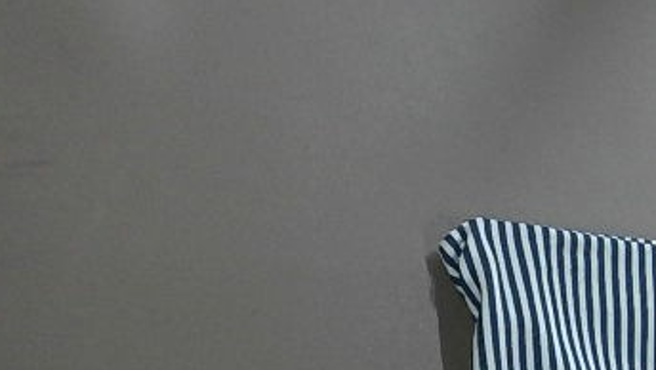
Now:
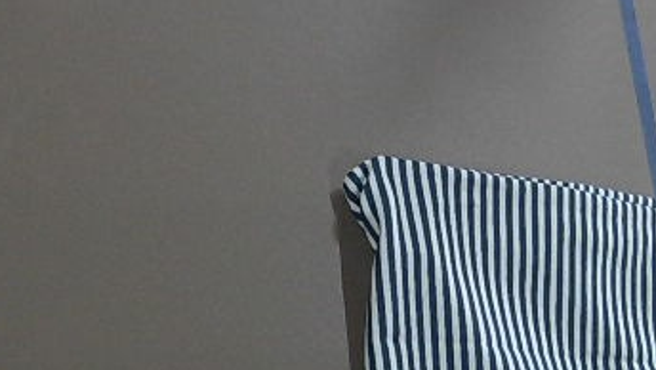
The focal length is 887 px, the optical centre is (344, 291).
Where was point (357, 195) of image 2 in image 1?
[455, 259]
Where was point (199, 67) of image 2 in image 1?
[290, 130]
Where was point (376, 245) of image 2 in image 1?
[477, 312]
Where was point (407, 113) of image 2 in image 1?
[502, 172]
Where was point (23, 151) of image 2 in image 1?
[117, 220]
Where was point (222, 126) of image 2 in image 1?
[315, 190]
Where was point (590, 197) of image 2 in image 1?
out of view
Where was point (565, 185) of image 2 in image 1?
out of view
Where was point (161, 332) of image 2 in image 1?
out of view
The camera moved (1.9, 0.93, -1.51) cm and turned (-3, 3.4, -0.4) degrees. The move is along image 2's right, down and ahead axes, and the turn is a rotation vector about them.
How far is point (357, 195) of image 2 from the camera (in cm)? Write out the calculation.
Match in image 1: (455, 259)
Lens distortion: small
With the camera's turn undone = (455, 259) rotated by (3, -3.4, 0.4) degrees = (403, 213)
Disparity in x = 403 − 357 = 46 px
Pixels from centre = 403 − 344 = 59 px
Depth = (focal length × move right − pixels from centre × move ahead) / disparity = (887 × 1.9 − 59 × (-1.51)) / 46 = (1685.3 − (-89.09)) / 46 = 1774.39 / 46 = 38.6 cm
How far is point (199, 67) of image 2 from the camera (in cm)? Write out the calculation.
Match in image 1: (290, 130)
Lens distortion: small
With the camera's turn undone = (290, 130) rotated by (3, -3.4, 0.4) degrees = (237, 80)
Disparity in x = 237 − 199 = 38 px
Pixels from centre = 237 − 344 = -107 px
Depth = (focal length × move right − pixels from centre × move ahead) / disparity = (887 × 1.9 − (-107) × (-1.51)) / 38 = (1685.3 − 161.57) / 38 = 1523.73 / 38 = 40.1 cm
